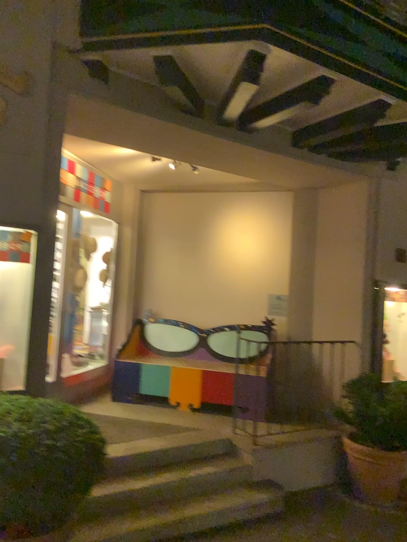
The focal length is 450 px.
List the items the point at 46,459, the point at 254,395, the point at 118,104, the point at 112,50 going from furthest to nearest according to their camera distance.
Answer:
1. the point at 254,395
2. the point at 118,104
3. the point at 112,50
4. the point at 46,459

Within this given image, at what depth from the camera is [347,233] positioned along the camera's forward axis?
462 cm

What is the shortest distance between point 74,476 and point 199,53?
2.39 m

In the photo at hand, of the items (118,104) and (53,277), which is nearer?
(53,277)

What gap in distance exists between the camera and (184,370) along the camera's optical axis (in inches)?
186

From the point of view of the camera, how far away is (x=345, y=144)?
3.74m

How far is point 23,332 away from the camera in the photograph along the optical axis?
8.77 ft

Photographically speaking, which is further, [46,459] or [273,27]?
[273,27]

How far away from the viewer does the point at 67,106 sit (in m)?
2.98

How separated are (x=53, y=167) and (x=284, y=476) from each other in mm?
3087

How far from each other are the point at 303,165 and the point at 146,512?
3.11 metres

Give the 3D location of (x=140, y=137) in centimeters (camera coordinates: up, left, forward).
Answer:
(103, 50, 363)

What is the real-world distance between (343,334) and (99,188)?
9.93 ft

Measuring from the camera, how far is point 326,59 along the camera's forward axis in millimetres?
2773

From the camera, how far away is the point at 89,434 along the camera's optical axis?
2.23 meters

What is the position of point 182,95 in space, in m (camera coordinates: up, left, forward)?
(1.19, 0.14, 3.17)

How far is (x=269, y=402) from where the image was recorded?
452 centimetres

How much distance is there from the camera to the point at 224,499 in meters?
3.30

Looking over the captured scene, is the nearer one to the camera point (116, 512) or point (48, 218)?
point (48, 218)

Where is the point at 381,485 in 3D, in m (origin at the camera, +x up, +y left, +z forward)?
(-1.82, -1.48, 3.72)

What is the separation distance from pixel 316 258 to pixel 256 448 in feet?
7.10

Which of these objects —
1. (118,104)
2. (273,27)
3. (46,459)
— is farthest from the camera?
(118,104)

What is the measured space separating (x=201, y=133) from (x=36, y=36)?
130cm
